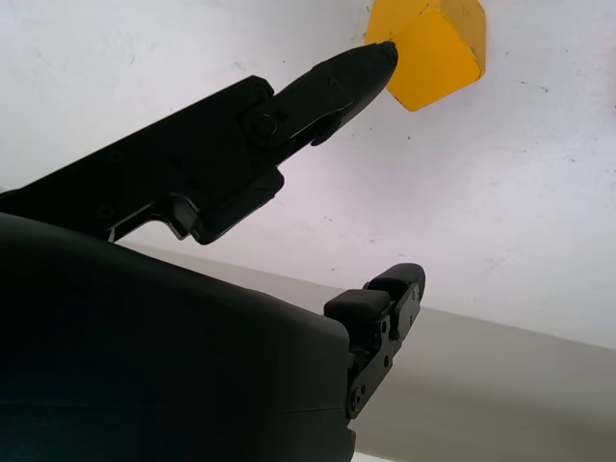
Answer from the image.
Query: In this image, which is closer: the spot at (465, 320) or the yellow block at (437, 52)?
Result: yellow block at (437, 52)
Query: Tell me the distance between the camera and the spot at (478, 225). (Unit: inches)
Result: 15.7
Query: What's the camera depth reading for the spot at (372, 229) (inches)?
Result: 18.0
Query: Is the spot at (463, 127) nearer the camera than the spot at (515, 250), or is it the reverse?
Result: spot at (463, 127)
